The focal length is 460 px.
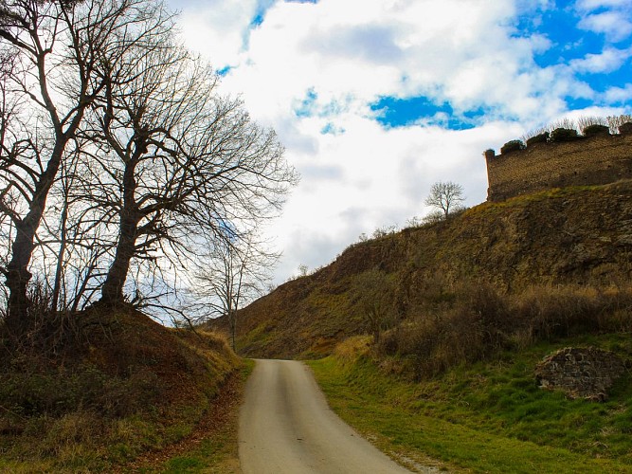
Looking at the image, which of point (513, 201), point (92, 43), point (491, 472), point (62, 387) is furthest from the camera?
point (513, 201)

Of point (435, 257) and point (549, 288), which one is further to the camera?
point (435, 257)

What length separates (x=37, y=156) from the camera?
1124 centimetres

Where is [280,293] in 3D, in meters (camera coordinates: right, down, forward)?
(-4.19, 6.77, 54.74)

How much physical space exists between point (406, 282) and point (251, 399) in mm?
22621

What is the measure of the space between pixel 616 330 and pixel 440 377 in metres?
5.76

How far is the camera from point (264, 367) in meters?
24.3

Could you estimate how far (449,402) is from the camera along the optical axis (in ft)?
44.9

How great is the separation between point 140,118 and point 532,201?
2635cm

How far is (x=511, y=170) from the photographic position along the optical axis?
34.4m

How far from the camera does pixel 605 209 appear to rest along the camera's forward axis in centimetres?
2660

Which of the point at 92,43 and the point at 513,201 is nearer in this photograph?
the point at 92,43

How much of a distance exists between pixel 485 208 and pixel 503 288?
9779 mm

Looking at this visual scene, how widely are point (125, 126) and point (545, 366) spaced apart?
544 inches

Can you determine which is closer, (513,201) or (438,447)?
(438,447)

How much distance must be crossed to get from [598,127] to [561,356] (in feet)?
81.8

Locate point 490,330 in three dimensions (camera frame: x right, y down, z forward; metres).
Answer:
(6.16, 3.30, 16.03)

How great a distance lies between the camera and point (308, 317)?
44167 mm

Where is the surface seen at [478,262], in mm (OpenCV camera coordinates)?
(10914, 1687, 30411)

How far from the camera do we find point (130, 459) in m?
8.11

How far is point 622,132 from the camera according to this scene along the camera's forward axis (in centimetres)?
3062

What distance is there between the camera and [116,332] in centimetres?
1301

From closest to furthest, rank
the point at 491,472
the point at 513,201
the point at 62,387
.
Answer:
the point at 491,472 < the point at 62,387 < the point at 513,201
